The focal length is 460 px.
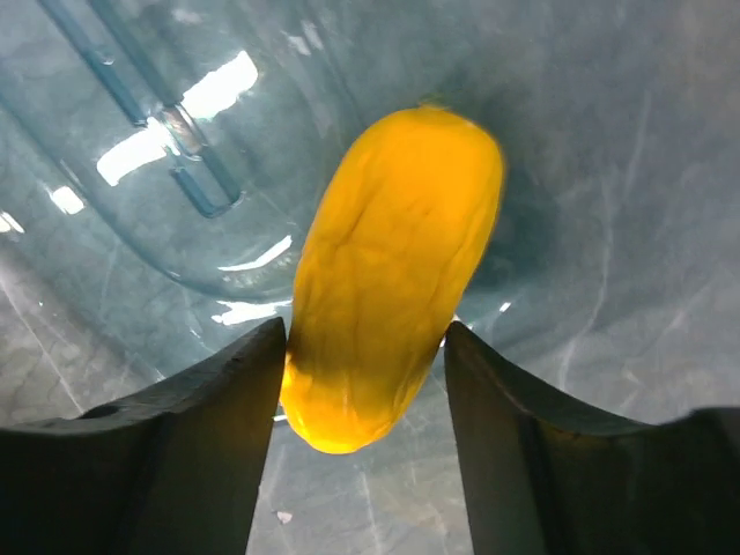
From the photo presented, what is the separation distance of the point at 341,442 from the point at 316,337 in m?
0.036

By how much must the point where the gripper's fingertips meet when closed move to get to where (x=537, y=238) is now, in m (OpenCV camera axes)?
(0.059, -0.031, 0.004)

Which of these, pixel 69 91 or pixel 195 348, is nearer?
pixel 69 91

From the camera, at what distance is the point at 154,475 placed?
6.5 cm

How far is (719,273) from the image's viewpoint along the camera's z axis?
0.507 feet

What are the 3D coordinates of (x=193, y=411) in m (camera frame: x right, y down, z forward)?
(-0.032, 0.024, 0.078)

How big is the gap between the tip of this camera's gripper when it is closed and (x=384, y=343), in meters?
0.024

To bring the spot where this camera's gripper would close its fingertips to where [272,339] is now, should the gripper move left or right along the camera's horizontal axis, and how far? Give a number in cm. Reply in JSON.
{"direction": "left", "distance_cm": 2.6}

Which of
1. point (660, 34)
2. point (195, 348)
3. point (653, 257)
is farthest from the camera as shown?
point (195, 348)

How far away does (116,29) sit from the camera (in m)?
0.131

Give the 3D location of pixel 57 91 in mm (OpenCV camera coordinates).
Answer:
(-101, -58, 141)

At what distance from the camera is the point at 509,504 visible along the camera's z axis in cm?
7.4

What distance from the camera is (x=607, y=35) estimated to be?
12.3 centimetres

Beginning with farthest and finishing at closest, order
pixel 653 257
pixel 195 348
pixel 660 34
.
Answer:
1. pixel 195 348
2. pixel 653 257
3. pixel 660 34

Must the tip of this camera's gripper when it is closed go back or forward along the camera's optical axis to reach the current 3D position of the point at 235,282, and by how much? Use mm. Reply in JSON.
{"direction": "forward", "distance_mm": 21}

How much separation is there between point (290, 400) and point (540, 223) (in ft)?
0.327

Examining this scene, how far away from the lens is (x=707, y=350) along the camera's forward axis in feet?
0.557

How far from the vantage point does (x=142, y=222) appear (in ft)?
0.528

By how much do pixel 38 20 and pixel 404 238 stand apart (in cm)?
12.5

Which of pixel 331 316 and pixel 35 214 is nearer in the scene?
pixel 331 316

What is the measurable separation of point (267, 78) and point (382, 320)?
3.14 inches

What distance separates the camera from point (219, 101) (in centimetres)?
13.9

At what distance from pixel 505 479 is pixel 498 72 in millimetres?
108

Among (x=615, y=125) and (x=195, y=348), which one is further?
(x=195, y=348)

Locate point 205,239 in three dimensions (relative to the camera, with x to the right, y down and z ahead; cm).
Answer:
(-6.2, -1.3, 16.3)

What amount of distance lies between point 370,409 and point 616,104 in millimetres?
115

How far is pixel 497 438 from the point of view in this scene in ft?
0.263
